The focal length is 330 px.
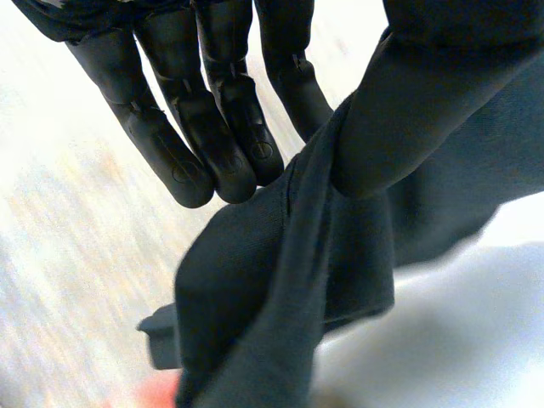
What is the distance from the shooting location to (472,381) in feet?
1.01

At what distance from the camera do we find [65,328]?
1.653 feet

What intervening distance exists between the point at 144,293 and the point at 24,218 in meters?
0.20

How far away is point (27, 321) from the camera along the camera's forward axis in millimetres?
492

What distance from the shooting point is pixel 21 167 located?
472 millimetres

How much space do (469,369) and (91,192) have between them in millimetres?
524

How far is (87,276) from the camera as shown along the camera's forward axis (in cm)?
50.3

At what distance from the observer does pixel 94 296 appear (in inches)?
19.99

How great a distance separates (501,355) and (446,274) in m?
0.17

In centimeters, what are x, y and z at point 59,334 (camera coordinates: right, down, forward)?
(-32.5, 19.4, 50.3)

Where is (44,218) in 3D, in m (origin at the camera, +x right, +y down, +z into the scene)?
(-0.334, 0.016, 0.484)

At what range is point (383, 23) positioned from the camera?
62.7cm

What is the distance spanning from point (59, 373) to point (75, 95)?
1.378 feet

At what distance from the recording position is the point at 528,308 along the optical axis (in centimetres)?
34.6

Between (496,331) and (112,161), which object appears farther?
(112,161)

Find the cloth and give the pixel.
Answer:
(289,281)

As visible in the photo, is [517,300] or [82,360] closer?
[517,300]
